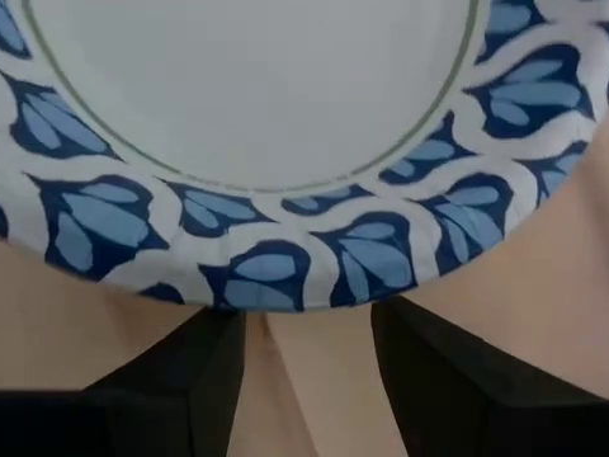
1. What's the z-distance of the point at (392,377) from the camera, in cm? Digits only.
9.2
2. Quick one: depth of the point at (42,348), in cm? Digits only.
12.2
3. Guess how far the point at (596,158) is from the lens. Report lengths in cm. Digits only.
16.5
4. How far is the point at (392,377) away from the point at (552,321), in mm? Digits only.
104
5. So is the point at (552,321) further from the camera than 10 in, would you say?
No.
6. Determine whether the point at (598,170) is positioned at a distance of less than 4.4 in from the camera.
No.
